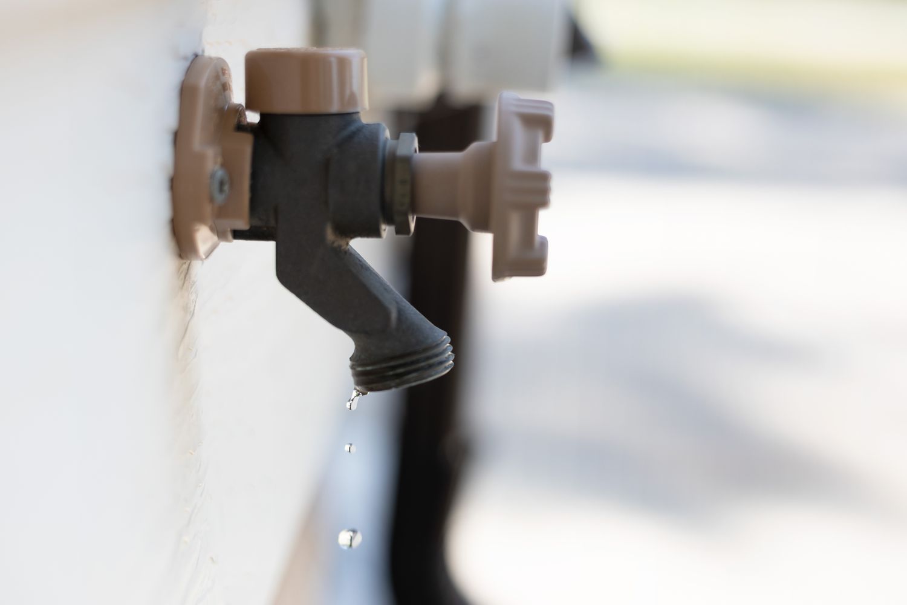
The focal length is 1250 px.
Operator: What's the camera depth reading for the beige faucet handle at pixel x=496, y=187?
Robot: about 32.0 cm
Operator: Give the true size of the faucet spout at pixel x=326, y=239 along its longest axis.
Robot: about 8.1 cm
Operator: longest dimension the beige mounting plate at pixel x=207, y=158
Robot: about 5.3 cm
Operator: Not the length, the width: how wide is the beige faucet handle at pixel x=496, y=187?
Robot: about 4.8 cm
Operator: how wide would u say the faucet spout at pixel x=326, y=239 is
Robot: about 3.1 cm
